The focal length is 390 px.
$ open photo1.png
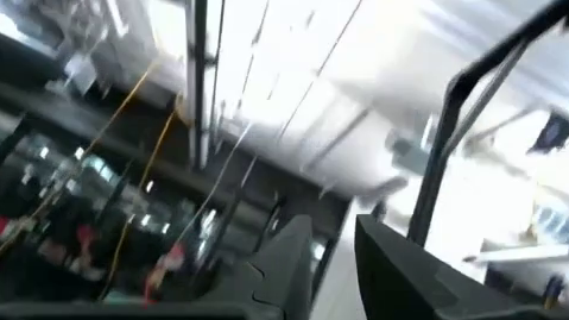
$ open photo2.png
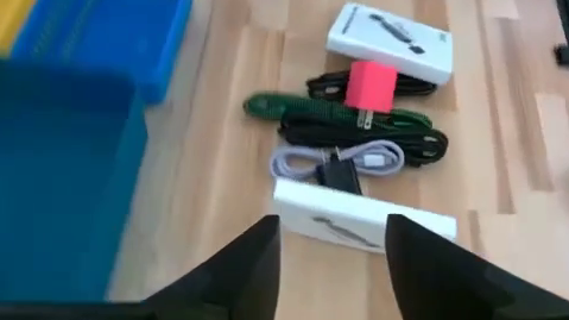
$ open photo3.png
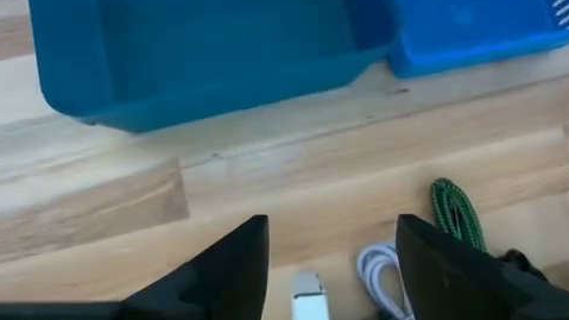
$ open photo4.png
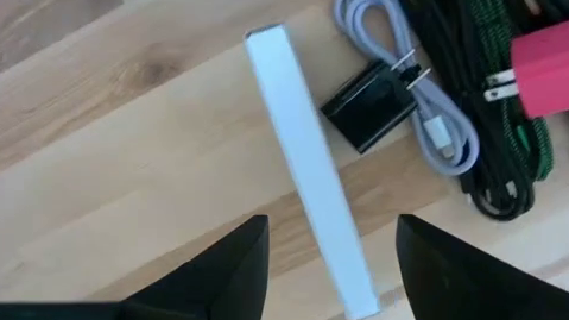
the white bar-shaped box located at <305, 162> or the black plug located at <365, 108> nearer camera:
white bar-shaped box
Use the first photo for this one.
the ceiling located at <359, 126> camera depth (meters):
3.15
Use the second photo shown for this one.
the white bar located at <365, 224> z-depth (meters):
0.24
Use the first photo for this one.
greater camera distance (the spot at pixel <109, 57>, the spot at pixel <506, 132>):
spot at pixel <109, 57>
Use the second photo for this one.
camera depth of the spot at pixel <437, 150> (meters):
0.33
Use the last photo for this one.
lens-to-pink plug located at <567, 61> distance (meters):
0.16
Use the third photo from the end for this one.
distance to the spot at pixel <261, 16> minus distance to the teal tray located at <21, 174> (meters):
0.09
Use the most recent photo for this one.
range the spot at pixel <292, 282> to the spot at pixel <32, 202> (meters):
0.16
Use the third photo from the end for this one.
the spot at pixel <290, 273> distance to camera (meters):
0.30
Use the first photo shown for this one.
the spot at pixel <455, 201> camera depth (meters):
3.33
